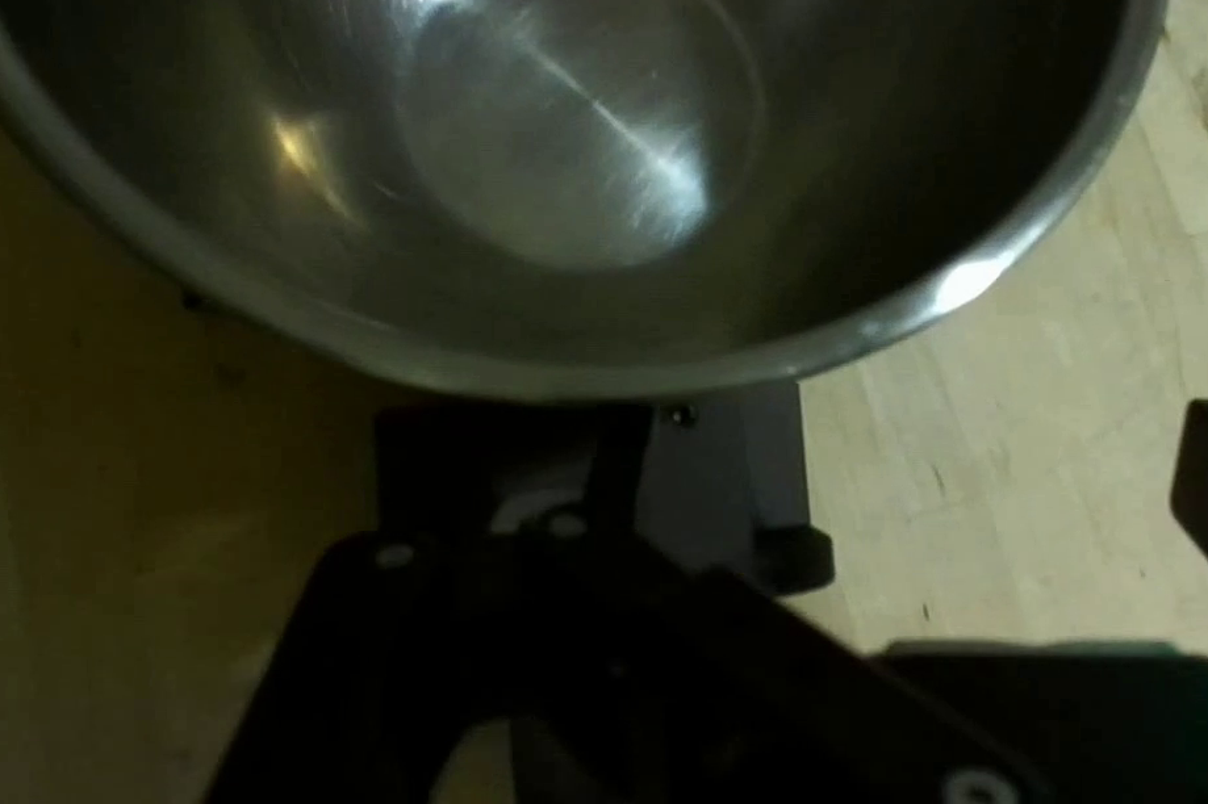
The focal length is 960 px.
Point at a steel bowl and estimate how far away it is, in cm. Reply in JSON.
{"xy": [592, 129], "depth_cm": 25.1}
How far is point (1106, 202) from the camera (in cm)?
29.8
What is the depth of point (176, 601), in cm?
22.7
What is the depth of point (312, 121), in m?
0.219
